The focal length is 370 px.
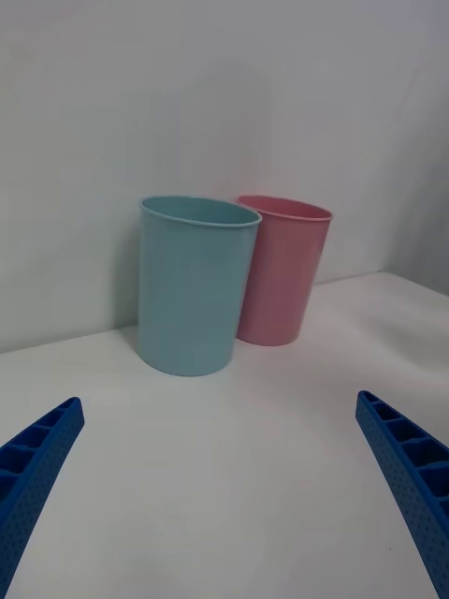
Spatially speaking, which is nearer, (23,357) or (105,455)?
(105,455)

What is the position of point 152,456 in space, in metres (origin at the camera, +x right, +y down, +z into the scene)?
(-0.071, 0.157, 0.372)

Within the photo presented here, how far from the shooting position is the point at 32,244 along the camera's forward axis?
0.48 meters

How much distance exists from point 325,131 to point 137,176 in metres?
0.40

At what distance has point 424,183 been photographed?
0.99 meters

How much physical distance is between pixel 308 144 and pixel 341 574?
65.7cm

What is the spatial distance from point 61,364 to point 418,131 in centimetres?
94.5

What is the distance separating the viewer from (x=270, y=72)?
588mm

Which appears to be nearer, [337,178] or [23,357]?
[23,357]

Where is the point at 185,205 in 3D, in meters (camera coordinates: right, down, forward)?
(-0.056, -0.144, 0.552)

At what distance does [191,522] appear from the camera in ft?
1.02

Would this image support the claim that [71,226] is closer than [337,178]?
Yes

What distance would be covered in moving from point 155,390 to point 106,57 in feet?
1.37

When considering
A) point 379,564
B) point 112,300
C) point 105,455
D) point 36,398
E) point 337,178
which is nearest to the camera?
point 379,564

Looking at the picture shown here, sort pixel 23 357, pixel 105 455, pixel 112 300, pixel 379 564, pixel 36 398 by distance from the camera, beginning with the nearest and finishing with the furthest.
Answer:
pixel 379 564, pixel 105 455, pixel 36 398, pixel 23 357, pixel 112 300

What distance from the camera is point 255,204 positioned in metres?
0.64

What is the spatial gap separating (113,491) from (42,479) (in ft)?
0.83

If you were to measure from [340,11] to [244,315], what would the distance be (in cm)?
54.5

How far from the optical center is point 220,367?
0.53 m

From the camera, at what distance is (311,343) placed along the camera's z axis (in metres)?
0.64

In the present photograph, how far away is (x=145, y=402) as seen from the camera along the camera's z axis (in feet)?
1.46

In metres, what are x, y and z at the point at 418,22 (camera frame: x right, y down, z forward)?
(0.403, -0.575, 0.753)

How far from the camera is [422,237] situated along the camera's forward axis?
110.3cm
